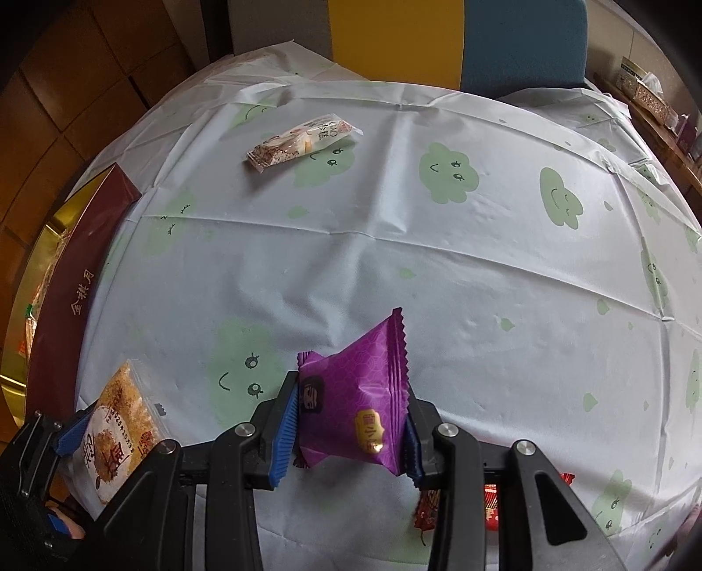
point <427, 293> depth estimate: 0.135 m
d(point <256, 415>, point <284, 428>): 0.012 m
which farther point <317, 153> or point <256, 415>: Point <317, 153>
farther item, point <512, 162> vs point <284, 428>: Point <512, 162>
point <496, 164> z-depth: 0.167 m
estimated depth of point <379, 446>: 0.075 m
